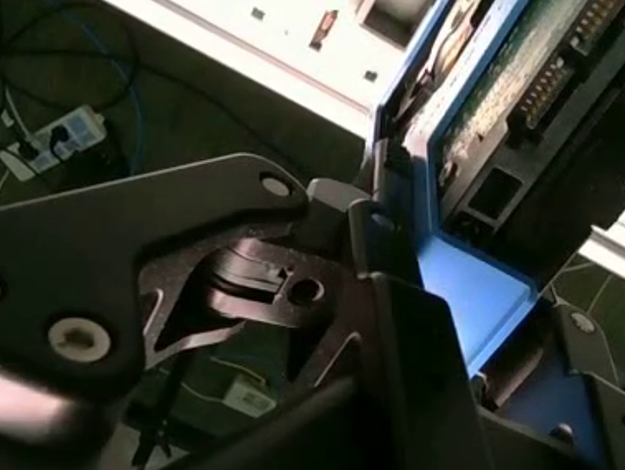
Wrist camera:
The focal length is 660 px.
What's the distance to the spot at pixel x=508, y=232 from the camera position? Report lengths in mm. The depth is 123mm.
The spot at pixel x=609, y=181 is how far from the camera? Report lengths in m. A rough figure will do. 0.11m.
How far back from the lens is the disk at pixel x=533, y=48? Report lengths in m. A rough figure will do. 0.12m or so.
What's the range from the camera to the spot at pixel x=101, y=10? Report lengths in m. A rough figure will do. About 1.28m.
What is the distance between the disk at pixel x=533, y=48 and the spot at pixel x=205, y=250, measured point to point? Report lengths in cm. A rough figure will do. approx 7cm
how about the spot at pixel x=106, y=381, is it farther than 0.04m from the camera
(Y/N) Y.
